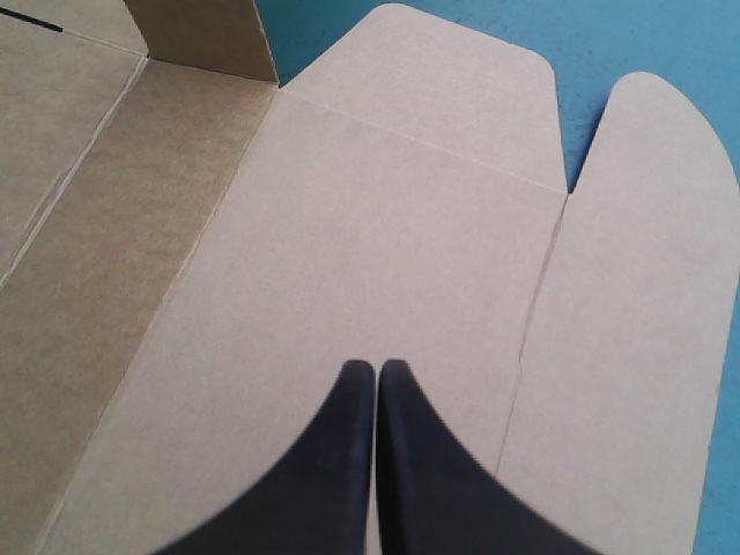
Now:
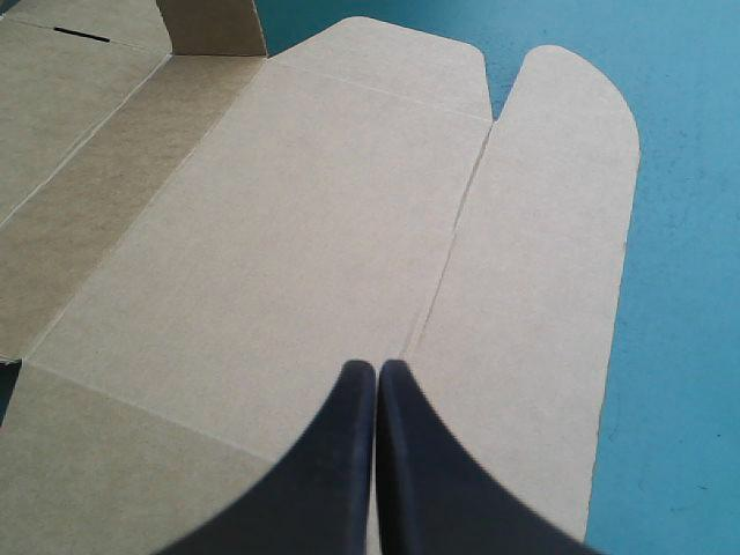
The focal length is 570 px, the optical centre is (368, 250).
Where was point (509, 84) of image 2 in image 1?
[586, 126]
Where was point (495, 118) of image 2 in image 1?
[570, 189]
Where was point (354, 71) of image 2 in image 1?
[389, 104]
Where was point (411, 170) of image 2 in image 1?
[465, 271]
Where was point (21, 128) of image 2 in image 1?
out of view
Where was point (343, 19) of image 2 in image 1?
[374, 8]
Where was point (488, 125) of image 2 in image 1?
[561, 199]
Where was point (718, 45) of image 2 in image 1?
out of view
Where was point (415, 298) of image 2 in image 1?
hidden
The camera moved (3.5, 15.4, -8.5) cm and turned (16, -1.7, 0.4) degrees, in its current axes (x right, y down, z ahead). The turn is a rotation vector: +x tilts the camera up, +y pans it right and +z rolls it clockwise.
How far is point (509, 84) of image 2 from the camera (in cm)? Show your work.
Match in image 1: (586, 126)
Lens distortion: small
Without the rotation = (586, 126) rotated by (-16, 1.7, -0.4) degrees = (600, 285)
Parallax in y = 285 - 84 = 201 px
Pixels from centre = 285 - 250 = 35 px
Depth = (focal length * move down - pixels from centre * move ahead) / parallax = (570 * 15.4 - 35 * (-8.5)) / 201 = (8778 - (-297.5)) / 201 = 9075.5 / 201 = 45.2 cm
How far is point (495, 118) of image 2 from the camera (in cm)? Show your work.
Match in image 1: (570, 189)
Lens distortion: small
Without the rotation = (570, 189) rotated by (-16, 1.7, -0.4) degrees = (591, 348)
Parallax in y = 348 - 118 = 230 px
Pixels from centre = 348 - 250 = 98 px
Depth = (focal length * move down - pixels from centre * move ahead) / parallax = (570 * 15.4 - 98 * (-8.5)) / 230 = (8778 - (-833)) / 230 = 9611 / 230 = 41.8 cm
